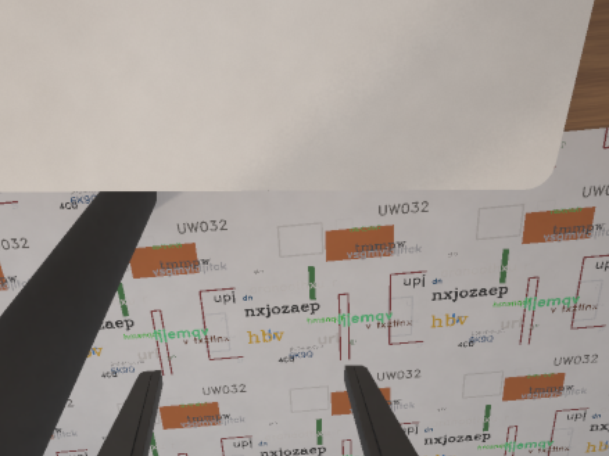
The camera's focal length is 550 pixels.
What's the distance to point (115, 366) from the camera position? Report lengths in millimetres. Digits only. 1065
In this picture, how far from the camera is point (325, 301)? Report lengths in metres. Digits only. 1.062
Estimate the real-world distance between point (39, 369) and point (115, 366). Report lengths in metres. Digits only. 0.696
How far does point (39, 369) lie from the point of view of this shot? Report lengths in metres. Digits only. 0.412
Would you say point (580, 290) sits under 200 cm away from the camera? Yes
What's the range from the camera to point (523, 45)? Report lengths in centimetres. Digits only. 29.2
